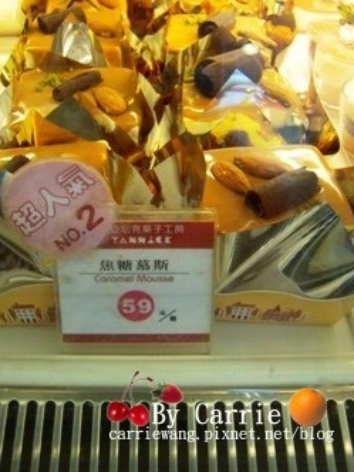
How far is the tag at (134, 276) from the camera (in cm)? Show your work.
Endpoints: (55, 276), (213, 276)
Real size ≈ 8.0 cm
Size in the image = 213 − 55 = 158 px
Focal length ≈ 520 px
Distance = focal length × real size ÷ size in the image = 520 × 8.0 ÷ 158 = 26.3 cm
